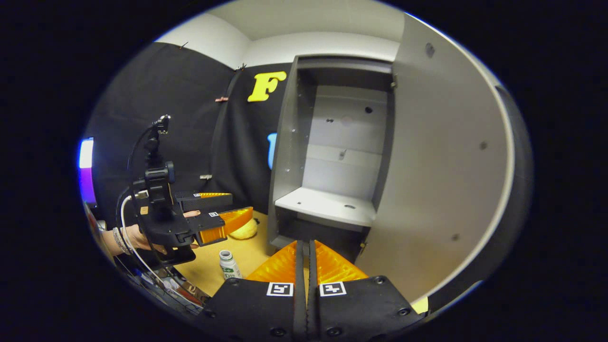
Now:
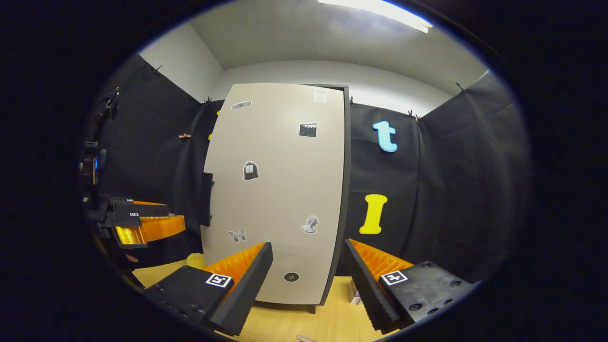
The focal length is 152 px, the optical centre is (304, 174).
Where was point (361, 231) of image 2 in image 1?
hidden
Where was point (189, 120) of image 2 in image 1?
[225, 85]
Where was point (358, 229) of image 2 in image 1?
hidden
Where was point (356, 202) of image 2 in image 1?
hidden
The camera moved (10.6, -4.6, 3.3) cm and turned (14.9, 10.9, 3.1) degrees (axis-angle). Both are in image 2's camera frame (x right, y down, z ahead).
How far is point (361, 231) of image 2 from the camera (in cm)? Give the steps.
Same point in image 1: hidden, so can't triangulate
Depth ~ 89.4 cm
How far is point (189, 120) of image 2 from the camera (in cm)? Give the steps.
Same point in image 1: (225, 85)
Lens distortion: too large to triangulate
Depth ~ 112.5 cm
